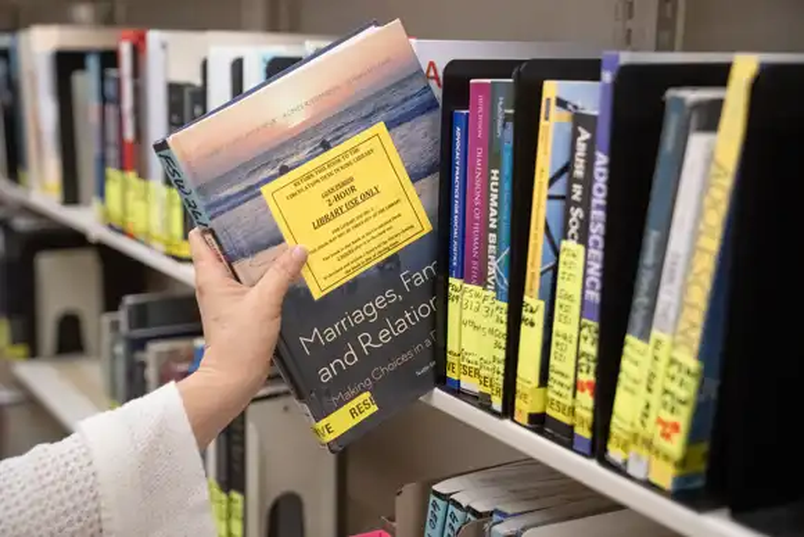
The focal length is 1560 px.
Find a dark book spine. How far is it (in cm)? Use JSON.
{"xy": [575, 222], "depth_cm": 106.4}
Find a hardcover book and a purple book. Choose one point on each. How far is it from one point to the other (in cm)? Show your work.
Hardcover book: pixel (337, 212), depth ≈ 120.5 cm
Purple book: pixel (474, 233), depth ≈ 117.6 cm
Gap in the image plane ≈ 10.6 cm
Depth gap = 120.5 - 117.6 = 2.9 cm
Total distance = sqrt(gap in the image plane^2 + depth gap^2) = sqrt(10.6^2 + 2.9^2) = 11.0 cm
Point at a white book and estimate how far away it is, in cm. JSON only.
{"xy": [679, 251], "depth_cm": 98.4}
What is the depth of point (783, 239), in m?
0.96
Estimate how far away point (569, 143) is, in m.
1.07
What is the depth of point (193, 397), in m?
1.24
